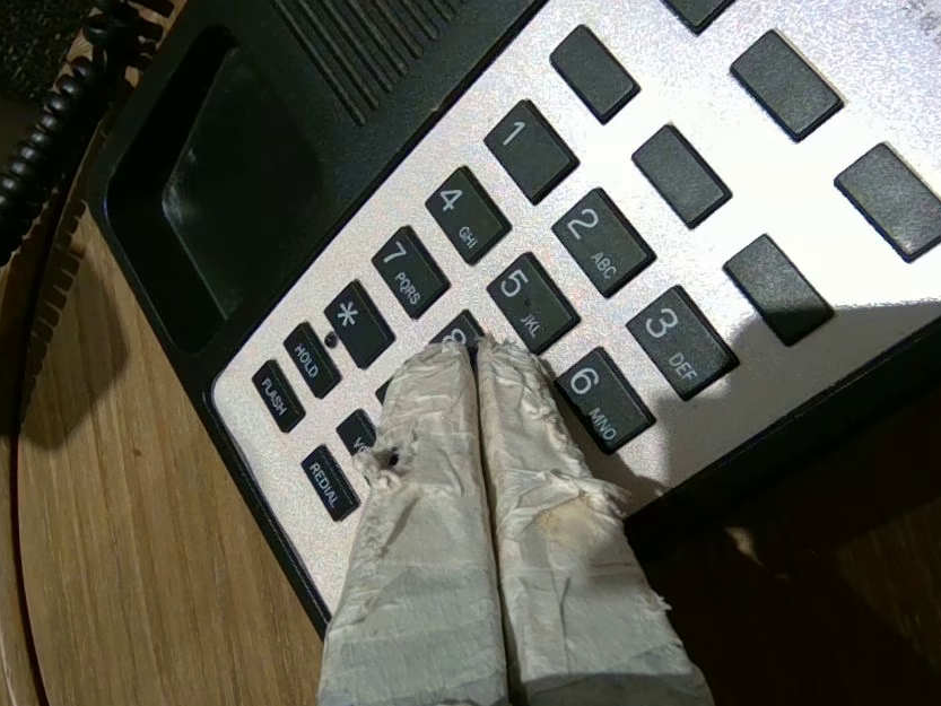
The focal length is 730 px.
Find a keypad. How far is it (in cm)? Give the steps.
Location: (575, 238)
Edge pixels: (573, 206), (631, 277)
Size in pixels = √((631 − 573)² + (277 − 206)²) = 92 px
True size ≈ 1.5 cm
Distance = focal length × true size ÷ size in pixels = 730 × 1.5 ÷ 92 = 11.9 cm
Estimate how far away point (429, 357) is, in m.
0.112
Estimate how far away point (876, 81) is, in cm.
9.4
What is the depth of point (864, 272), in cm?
9.6
